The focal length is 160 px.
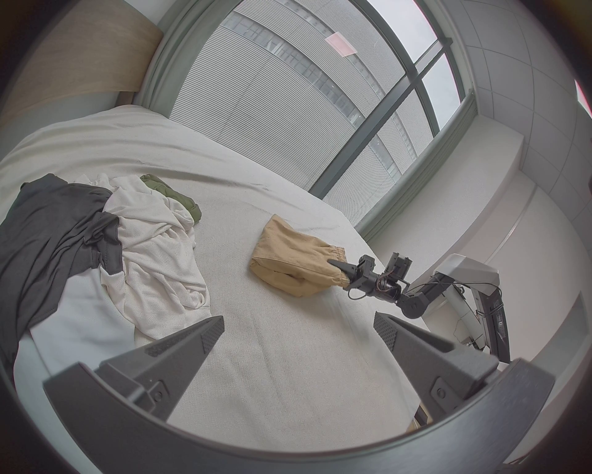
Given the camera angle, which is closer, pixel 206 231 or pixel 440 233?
pixel 206 231

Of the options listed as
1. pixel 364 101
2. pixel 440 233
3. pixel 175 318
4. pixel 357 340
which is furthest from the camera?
pixel 440 233

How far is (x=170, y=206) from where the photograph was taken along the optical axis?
24.2 centimetres

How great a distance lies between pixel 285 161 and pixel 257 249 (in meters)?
1.104

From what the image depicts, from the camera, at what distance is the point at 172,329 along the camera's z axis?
0.493ft

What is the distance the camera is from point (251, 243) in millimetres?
386

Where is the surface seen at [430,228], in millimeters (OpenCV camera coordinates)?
(1563, -103, 1502)

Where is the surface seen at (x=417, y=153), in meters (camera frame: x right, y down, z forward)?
(1.410, -0.971, 1.431)

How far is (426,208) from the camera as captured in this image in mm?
1576

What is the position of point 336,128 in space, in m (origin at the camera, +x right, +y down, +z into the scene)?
(0.353, -0.931, 1.180)

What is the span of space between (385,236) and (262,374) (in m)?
2.087

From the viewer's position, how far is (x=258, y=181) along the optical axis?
29.40 inches

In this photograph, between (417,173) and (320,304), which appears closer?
(320,304)

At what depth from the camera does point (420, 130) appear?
4.112 ft

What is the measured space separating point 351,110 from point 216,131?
43.32 inches

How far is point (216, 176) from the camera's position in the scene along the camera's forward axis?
0.493 m

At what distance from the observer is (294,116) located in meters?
1.022

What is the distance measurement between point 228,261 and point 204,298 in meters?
0.101

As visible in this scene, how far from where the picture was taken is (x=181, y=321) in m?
0.164

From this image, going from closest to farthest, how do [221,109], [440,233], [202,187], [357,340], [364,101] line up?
[357,340] → [202,187] → [221,109] → [364,101] → [440,233]

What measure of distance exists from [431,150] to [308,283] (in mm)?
2116

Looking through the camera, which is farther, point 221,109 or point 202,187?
point 221,109

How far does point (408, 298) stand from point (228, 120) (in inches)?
51.91
